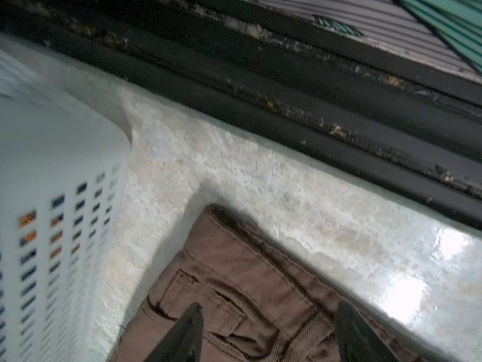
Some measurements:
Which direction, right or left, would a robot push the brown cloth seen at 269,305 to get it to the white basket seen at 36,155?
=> Left.
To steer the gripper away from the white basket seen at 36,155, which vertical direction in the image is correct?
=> Down.
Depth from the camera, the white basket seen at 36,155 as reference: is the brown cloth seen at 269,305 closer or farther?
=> Farther.
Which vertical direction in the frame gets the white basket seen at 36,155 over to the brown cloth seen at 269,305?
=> Down.
